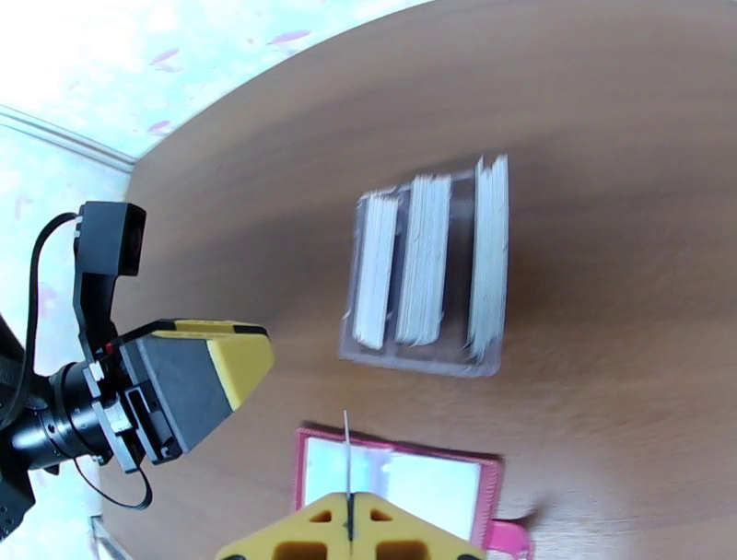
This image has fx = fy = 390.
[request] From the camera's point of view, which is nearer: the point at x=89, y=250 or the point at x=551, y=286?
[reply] point at x=89, y=250
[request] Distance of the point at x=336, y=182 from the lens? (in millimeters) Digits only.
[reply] 322
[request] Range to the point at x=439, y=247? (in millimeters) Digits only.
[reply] 194
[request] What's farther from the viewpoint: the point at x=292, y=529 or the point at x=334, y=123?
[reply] point at x=334, y=123
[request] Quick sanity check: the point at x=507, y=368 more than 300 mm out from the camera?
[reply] no
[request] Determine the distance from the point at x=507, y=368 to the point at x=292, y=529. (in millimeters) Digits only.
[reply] 189
